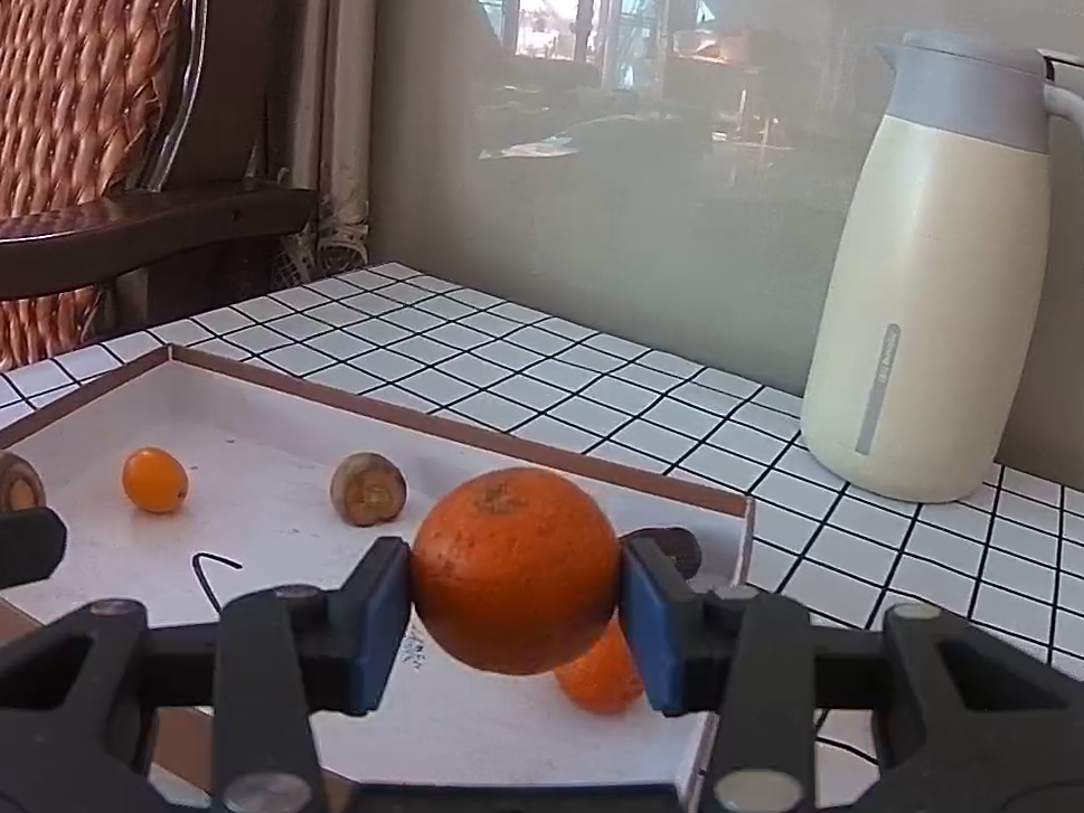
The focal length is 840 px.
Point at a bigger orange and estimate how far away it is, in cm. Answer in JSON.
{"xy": [514, 556], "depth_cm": 13.3}
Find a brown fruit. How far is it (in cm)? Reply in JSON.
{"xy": [365, 485], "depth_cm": 39.2}
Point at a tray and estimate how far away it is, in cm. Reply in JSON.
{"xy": [258, 440], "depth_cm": 45.5}
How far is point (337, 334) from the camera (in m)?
0.62
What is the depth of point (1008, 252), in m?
0.40
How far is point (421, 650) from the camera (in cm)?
32.1
